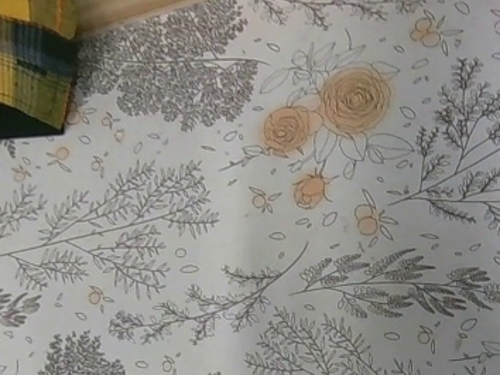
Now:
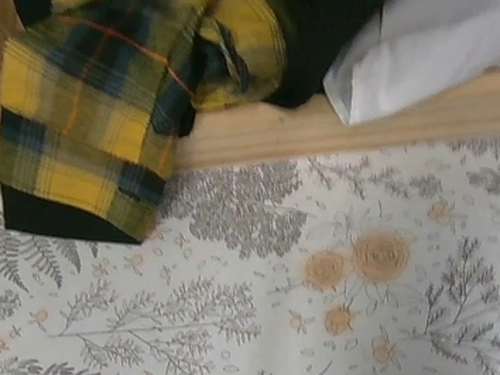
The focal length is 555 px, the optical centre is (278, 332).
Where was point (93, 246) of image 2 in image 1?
[9, 145]
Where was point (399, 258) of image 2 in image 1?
[378, 99]
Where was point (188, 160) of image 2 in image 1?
[100, 13]
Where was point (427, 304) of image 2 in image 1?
[419, 155]
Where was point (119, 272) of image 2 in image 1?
[43, 172]
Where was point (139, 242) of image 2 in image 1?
[60, 131]
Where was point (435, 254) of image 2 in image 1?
[424, 87]
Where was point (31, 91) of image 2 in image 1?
out of view
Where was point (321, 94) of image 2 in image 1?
out of view
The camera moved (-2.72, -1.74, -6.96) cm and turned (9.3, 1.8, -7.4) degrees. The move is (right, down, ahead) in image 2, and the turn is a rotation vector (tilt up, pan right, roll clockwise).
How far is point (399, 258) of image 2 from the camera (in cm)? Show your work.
In image 1: (378, 99)
Lens distortion: small
Corrected for the turn = (378, 99) rotated by (-9.3, -1.8, 7.4) degrees = (377, 212)
Shift in y = 212 − 258 = -46 px
Pixels from centre = 212 − 332 = -120 px
Depth = (focal length × move down − pixels from centre × move ahead) ÷ shift = (555 × (-1.74) − (-120) × (-6.96)) ÷ (-46) = (-965.7 − 835.2) ÷ (-46) = -1800.9 ÷ (-46) = 39.1 cm
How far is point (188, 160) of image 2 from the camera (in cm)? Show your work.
In image 1: (100, 13)
Lens distortion: small
Corrected for the turn = (100, 13) rotated by (-9.3, -1.8, 7.4) degrees = (129, 102)
Shift in x = 129 − 188 = -59 px
Pixels from centre = 129 − 278 = -149 px
Depth = (focal length × move right − pixels from centre × move ahead) ÷ shift = (555 × (-2.72) − (-149) × (-6.96)) ÷ (-59) = (-1509.6 − 1037.04) ÷ (-59) = -2546.64 ÷ (-59) = 43.2 cm
